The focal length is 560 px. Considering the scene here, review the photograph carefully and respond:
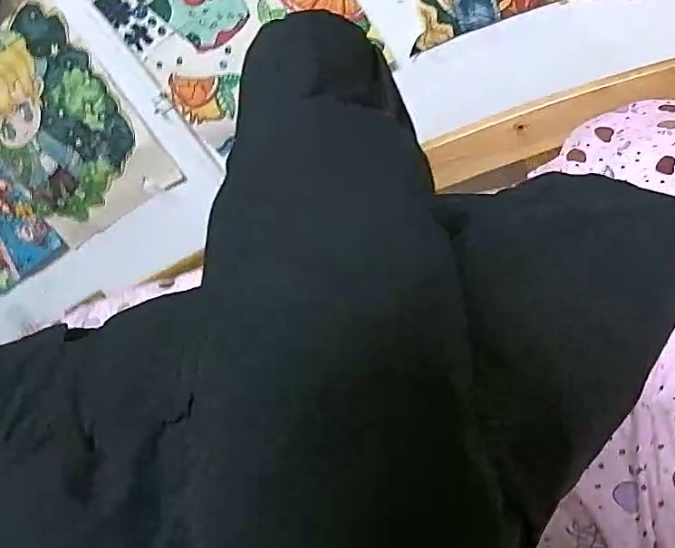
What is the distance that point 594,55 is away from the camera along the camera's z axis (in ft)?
1.814

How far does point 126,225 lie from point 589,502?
2.429ft

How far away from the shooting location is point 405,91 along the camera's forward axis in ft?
2.046

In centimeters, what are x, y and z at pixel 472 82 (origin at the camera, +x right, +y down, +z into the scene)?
(15.1, -22.4, 60.3)

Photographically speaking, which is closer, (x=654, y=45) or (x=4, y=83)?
(x=654, y=45)

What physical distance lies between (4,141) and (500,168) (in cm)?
69.1

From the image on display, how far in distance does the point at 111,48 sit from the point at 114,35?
0.019 m

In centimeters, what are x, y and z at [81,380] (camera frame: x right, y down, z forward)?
(-8.6, 3.3, 17.1)

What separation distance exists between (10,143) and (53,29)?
20.1 centimetres

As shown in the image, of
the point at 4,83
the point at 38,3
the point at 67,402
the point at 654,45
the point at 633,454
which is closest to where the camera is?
the point at 67,402

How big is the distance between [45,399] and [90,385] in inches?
0.69

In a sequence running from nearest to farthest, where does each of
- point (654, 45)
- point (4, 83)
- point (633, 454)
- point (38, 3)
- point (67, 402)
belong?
1. point (67, 402)
2. point (633, 454)
3. point (654, 45)
4. point (38, 3)
5. point (4, 83)

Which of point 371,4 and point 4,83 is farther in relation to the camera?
point 4,83

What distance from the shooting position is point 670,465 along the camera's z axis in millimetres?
198

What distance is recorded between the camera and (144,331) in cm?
18.9

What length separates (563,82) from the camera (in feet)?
1.901

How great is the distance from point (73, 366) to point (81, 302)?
79.4 cm

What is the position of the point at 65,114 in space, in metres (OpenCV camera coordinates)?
(-0.369, -0.241, 0.696)

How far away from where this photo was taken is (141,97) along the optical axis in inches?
26.44

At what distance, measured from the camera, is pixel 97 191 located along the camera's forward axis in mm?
761

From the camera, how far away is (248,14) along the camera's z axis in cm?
59.8

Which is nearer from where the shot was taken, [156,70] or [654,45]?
[654,45]

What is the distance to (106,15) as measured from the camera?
0.608 m
